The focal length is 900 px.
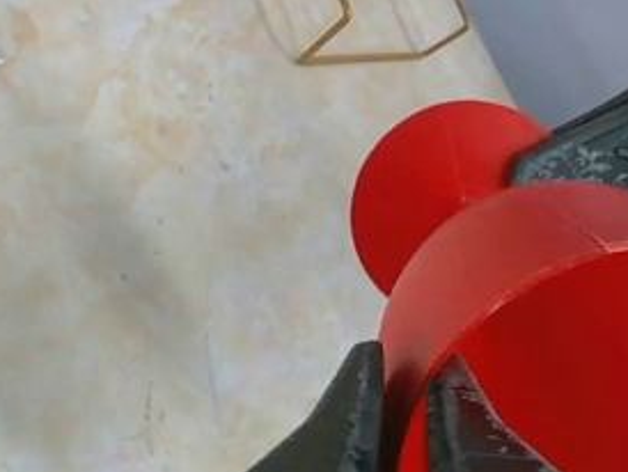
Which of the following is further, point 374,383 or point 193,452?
point 193,452

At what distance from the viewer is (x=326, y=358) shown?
488 mm

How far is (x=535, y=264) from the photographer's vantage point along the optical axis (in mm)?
128

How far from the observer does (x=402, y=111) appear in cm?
62.7

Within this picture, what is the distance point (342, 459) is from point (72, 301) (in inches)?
12.34

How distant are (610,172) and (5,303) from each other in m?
0.24

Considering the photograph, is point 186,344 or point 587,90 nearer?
point 186,344

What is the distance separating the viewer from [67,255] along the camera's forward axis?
0.40 meters

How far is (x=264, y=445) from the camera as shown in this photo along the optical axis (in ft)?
1.43

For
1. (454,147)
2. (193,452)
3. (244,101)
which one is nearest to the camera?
(454,147)

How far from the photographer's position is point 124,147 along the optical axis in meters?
0.44

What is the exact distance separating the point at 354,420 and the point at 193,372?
0.32 metres

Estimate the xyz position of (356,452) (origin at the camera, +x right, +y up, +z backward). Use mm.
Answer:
(5, -24, -98)

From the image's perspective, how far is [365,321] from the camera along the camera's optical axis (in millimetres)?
520

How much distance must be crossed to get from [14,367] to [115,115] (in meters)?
0.14

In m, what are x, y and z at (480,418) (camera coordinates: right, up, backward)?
(0.020, -0.022, -0.107)

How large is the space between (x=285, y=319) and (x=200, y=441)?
0.09 m

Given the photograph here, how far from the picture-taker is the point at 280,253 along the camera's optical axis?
0.49m

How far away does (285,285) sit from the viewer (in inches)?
19.11

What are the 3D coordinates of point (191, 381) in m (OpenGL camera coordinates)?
(-0.056, -0.067, -0.420)

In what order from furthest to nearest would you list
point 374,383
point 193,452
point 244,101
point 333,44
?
point 333,44 > point 244,101 > point 193,452 > point 374,383

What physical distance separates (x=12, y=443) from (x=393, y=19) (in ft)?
1.41

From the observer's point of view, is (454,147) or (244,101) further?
(244,101)
